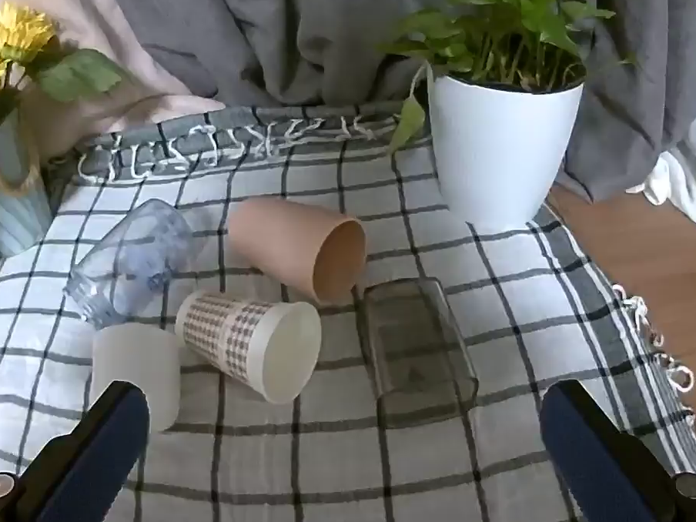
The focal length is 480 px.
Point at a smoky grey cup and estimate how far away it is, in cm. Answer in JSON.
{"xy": [418, 351], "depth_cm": 34.9}
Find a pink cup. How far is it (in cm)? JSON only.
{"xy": [299, 255], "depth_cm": 35.4}
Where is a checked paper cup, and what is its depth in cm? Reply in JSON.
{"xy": [252, 339], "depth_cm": 29.5}
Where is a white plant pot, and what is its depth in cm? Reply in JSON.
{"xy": [499, 151], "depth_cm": 36.7}
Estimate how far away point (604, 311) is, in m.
0.350
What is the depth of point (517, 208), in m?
0.419
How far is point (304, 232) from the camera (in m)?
0.357
